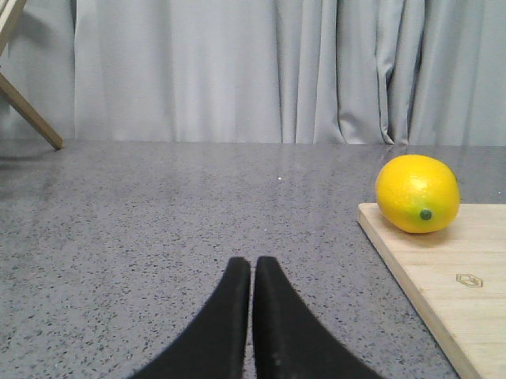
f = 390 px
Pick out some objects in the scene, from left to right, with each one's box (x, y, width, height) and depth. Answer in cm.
- white curtain: [0, 0, 74, 139], 66.4 cm
- white curtain: [6, 0, 500, 145], 67.6 cm
- wooden cutting board: [358, 203, 148, 176], 27.7 cm
- yellow lemon: [376, 154, 84, 79], 30.4 cm

